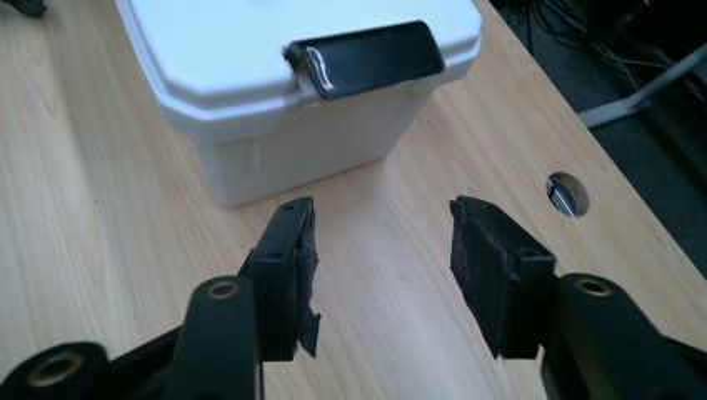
### Tell me how far into the scene the spot at (147,189) sits, measured from the camera.
26.6cm

### Tell me how far into the scene the spot at (387,352) sits, measured from the camera.
26.0cm

### Tell me how far into the scene the spot at (486,362) sits, measured from the camera.
27.3cm

### Tell me how far into the scene the spot at (507,265) sits, measured from the camera.
7.2cm

### Tell me how far into the scene the spot at (139,82) sits, measured from the camera.
30.0cm

### Tell me how far into the scene the spot at (315,184) sits, measured from the camera.
29.9cm

